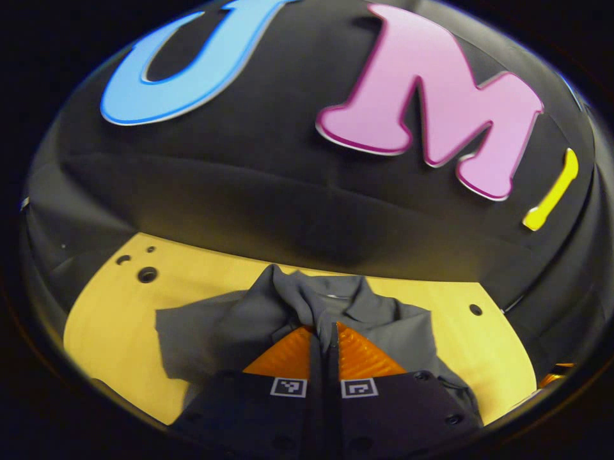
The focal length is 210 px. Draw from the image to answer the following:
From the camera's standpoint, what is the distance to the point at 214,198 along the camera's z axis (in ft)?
1.006

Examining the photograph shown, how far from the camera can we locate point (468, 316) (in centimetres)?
35.6

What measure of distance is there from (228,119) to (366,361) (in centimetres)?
29.8

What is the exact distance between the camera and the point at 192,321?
0.244 meters

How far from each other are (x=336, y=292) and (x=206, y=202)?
32.2 cm

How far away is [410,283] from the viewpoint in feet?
1.526

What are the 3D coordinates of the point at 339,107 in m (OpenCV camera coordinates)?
(0.034, -0.162, 0.194)

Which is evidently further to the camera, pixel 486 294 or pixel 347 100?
pixel 486 294

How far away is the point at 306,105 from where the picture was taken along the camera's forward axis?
0.648 feet

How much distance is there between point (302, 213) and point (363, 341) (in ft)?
0.789

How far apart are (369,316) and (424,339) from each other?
126 millimetres

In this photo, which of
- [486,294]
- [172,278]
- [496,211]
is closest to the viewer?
[496,211]

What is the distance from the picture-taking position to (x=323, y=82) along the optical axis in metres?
0.175

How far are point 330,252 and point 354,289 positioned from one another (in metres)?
0.117

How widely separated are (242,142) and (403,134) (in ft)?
0.669

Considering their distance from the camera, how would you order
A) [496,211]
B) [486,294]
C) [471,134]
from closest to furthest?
1. [471,134]
2. [496,211]
3. [486,294]

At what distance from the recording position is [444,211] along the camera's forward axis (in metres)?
0.282

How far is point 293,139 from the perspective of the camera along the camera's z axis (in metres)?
0.230

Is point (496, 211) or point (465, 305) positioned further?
point (465, 305)

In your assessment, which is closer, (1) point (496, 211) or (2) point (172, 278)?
(1) point (496, 211)

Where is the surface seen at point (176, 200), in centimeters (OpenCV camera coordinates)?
(-24.1, -6.1, 31.7)

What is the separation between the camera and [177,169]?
265mm

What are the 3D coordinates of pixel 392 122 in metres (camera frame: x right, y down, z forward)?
(0.098, -0.148, 0.198)
